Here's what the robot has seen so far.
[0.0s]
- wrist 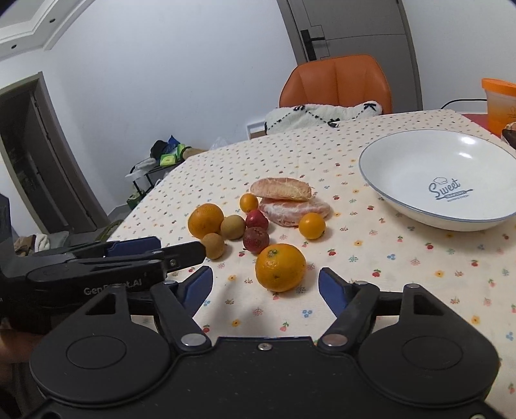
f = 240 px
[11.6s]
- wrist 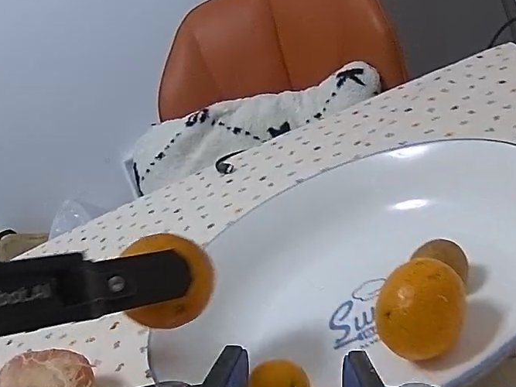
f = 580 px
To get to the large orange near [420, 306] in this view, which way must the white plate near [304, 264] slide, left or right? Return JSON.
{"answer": "right"}
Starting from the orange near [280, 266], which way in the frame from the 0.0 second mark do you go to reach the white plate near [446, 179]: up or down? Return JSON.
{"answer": "up"}
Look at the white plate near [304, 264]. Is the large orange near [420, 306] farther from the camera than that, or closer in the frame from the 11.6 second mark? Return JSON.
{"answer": "closer"}
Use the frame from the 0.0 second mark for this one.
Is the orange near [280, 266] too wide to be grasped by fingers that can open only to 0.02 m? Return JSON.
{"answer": true}
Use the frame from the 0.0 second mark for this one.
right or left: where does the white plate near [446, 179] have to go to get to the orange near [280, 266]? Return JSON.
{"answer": "left"}
